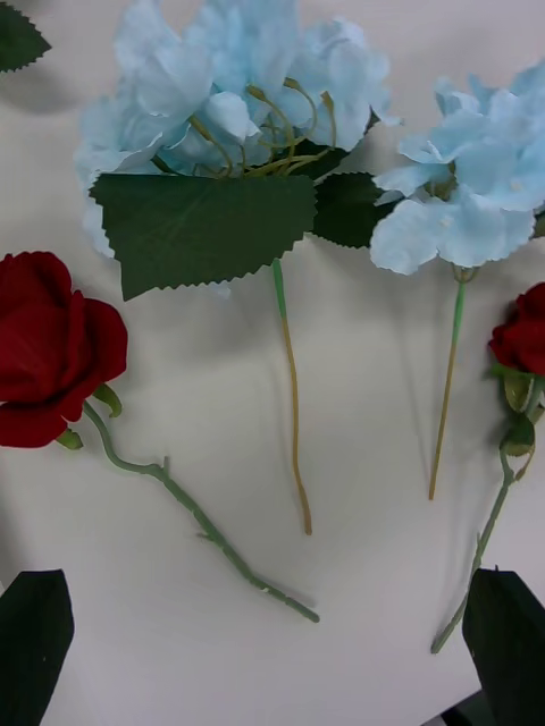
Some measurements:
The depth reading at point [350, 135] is 23.6 cm.
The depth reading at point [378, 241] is 22.5 cm.
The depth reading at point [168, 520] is 28.2 cm.
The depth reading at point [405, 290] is 31.5 cm.
